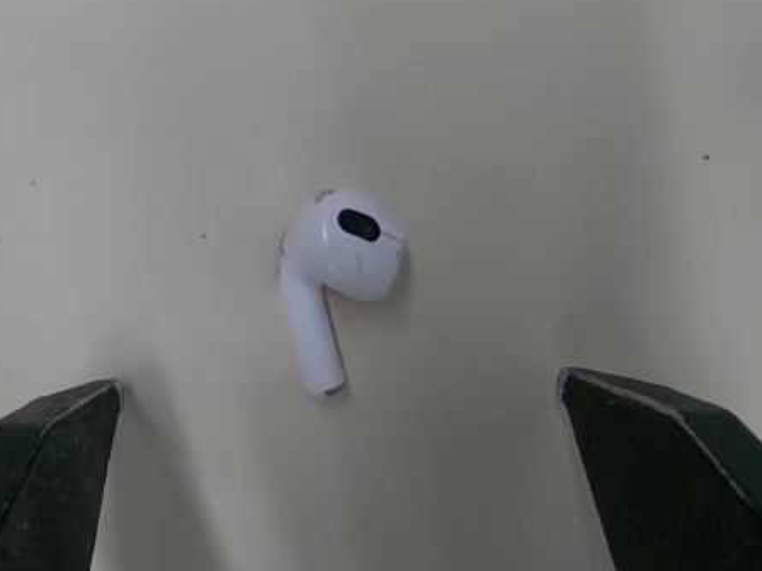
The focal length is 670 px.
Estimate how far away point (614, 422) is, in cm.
8.3
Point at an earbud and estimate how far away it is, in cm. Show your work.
Location: (346, 247)
Edges: (296, 347), (369, 196)
Size in pixels = √((369 − 296)² + (347 − 196)²) = 168 px
Physical size ≈ 2.4 cm
Distance = focal length × physical size / size in pixels = 670 × 2.4 / 168 = 9.6 cm
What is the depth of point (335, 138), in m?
0.10
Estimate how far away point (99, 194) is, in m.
0.10
